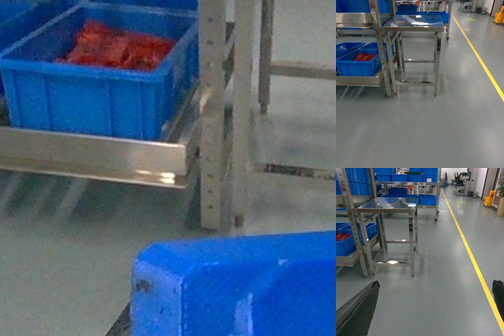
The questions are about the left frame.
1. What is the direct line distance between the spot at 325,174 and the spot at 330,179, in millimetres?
17mm
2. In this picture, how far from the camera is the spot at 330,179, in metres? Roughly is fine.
1.45m
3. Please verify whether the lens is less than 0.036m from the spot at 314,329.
no
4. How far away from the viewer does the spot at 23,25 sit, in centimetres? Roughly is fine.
161cm
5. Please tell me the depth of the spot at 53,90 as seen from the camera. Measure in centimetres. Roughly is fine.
129cm
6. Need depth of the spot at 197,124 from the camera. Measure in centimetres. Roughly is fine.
138cm
